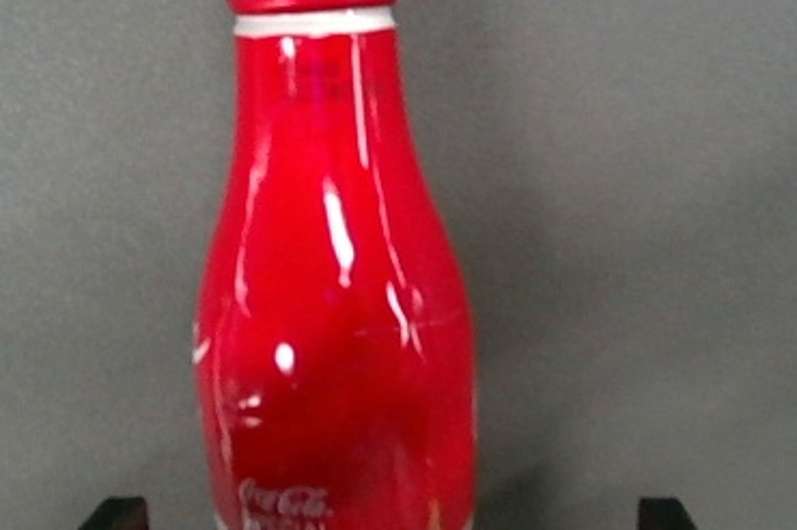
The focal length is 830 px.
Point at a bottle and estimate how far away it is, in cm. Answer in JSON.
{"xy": [332, 337], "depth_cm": 12.9}
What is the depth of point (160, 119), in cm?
16.6
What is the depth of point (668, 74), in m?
0.164
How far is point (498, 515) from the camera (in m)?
0.190
